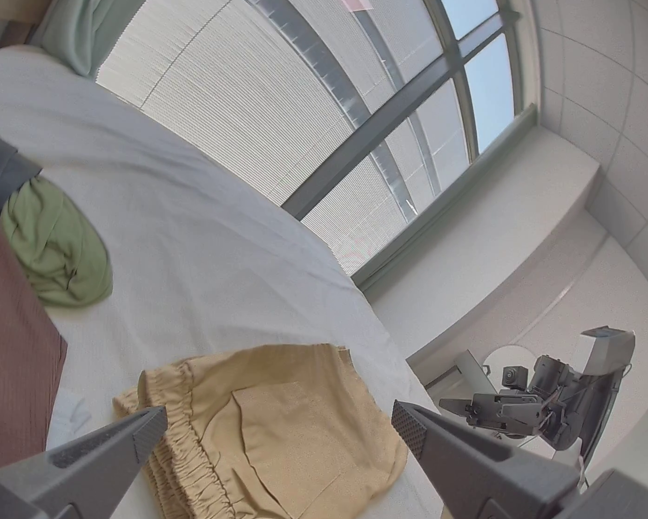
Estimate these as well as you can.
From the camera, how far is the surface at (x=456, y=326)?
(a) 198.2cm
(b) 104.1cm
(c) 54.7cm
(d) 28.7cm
(a)

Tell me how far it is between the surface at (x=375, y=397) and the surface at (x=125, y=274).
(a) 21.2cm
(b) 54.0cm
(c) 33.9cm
(b)

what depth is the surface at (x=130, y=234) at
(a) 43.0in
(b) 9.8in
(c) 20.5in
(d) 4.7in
(b)

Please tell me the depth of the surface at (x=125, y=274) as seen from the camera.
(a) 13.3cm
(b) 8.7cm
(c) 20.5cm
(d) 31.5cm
(c)

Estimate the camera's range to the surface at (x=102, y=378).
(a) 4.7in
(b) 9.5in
(a)

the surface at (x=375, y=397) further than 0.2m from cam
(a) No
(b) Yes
(b)

